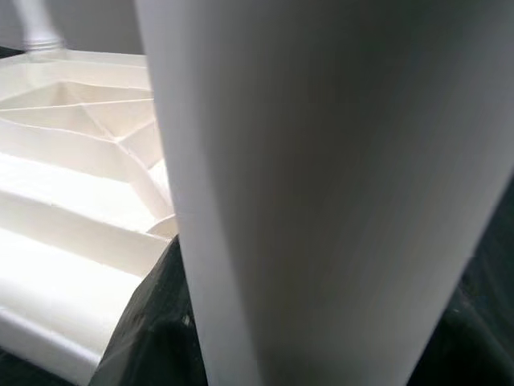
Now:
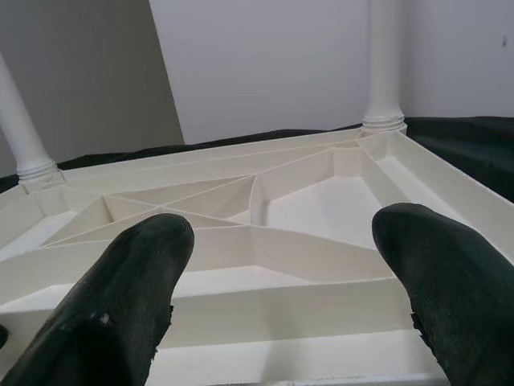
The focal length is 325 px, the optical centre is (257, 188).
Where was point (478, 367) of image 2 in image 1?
on the gripper
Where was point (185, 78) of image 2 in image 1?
out of view
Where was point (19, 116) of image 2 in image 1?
out of view
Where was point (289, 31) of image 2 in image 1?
out of view
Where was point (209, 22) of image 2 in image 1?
out of view
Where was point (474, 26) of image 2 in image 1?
out of view
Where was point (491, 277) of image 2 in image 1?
on the gripper
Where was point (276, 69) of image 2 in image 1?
out of view
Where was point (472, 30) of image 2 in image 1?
out of view
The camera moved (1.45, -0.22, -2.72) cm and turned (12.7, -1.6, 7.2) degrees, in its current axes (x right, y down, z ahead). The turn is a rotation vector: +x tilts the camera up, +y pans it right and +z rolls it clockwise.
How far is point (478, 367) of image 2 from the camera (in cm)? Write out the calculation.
Match in image 1: it moves with the camera, so can't triangulate
Depth: about 6.1 cm
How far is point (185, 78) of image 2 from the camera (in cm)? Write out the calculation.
Match in image 1: out of view, so can't triangulate
Depth: about 55.5 cm
